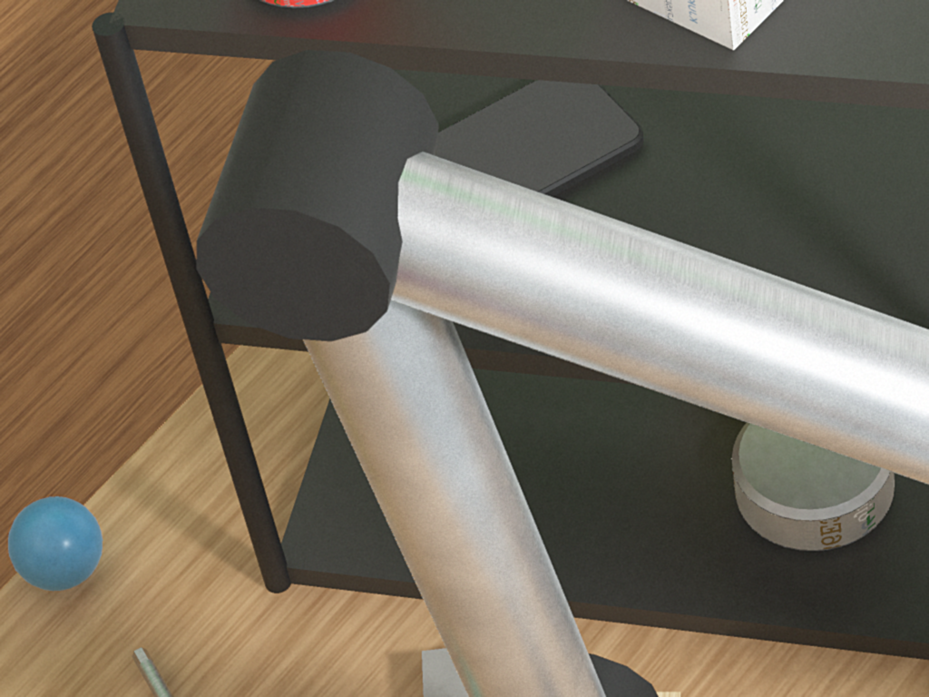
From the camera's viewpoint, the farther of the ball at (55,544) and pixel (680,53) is the ball at (55,544).
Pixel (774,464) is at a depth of 1.66 m.
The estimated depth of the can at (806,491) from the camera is 1.64 m.
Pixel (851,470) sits 1.65 m from the camera.
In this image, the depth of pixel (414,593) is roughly 1.69 m.
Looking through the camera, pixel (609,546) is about 1.68 m away.
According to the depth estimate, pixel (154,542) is 1.74 m from the camera.
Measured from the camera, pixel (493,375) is 1.77 m away.
